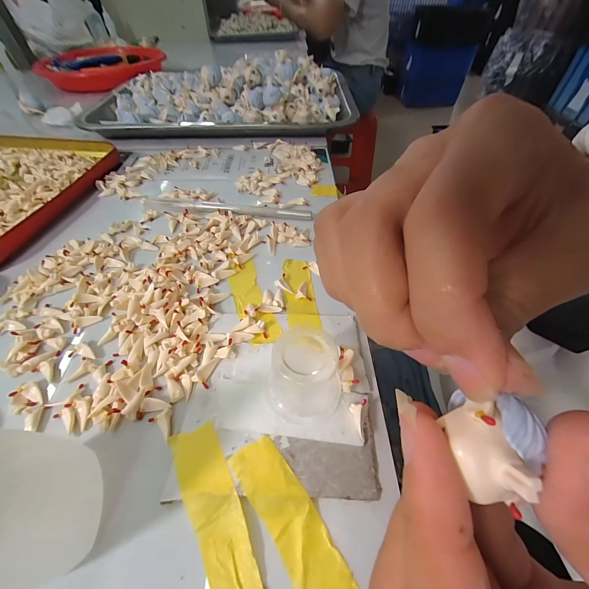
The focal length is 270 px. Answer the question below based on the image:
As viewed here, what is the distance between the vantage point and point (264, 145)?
1.065ft

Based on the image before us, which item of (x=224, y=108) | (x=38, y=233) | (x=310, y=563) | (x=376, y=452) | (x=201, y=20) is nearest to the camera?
(x=310, y=563)

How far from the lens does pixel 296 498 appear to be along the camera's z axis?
0.364ft

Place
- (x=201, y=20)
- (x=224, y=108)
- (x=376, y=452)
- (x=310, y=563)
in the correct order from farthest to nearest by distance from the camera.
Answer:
1. (x=201, y=20)
2. (x=224, y=108)
3. (x=376, y=452)
4. (x=310, y=563)

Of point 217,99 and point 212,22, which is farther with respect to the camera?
point 212,22

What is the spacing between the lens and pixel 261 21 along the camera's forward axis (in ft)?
2.549

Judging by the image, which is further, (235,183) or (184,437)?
(235,183)

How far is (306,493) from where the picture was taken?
0.112 metres

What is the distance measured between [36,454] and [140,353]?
6.2 cm

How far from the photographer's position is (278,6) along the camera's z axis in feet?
3.607

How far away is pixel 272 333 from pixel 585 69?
6.083 ft

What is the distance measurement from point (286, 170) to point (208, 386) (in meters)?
0.231

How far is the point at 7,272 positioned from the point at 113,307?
4.06 inches

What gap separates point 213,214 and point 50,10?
701 mm

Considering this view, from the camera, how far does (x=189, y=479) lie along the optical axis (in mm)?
115

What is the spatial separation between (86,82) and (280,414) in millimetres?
626

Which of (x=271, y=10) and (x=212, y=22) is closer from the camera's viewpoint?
(x=212, y=22)

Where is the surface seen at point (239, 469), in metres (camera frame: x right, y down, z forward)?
(-0.023, 0.075, 0.116)

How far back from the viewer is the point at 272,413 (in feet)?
0.421

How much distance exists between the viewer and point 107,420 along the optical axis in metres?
0.129

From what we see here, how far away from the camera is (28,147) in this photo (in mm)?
320

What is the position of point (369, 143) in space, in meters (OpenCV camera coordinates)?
(0.398, -0.802, 1.435)

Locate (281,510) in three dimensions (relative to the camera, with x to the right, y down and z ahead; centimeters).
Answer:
(-0.5, 8.8, 10.9)
